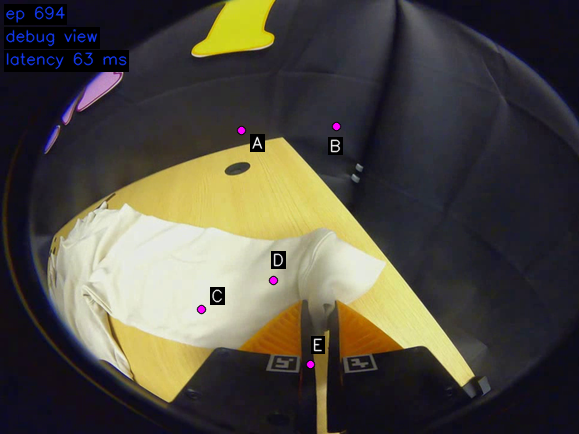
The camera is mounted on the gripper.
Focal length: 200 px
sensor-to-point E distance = 6.1 cm
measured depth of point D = 18.5 cm
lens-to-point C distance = 16.0 cm
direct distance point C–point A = 44.6 cm
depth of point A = 43.3 cm
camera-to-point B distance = 45.9 cm
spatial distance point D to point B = 46.4 cm
